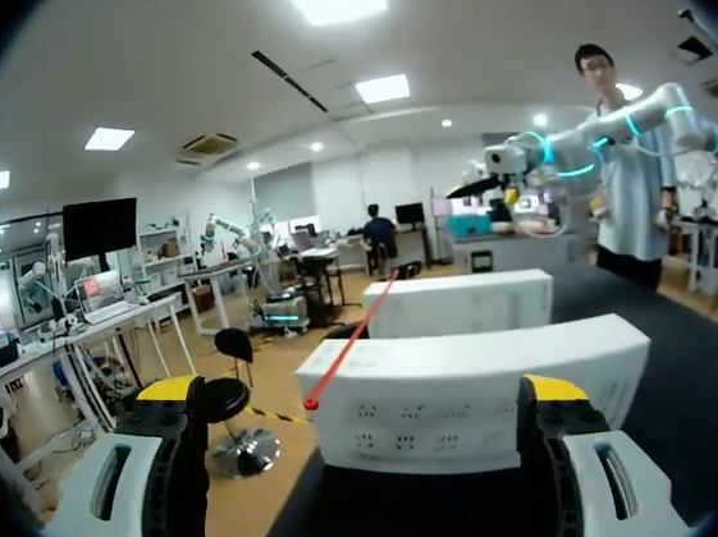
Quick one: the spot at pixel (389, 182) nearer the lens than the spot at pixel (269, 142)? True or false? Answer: False
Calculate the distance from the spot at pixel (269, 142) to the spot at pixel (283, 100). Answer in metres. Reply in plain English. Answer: It's about 1.42 m.
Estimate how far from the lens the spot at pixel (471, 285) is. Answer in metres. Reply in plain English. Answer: About 0.35 m.
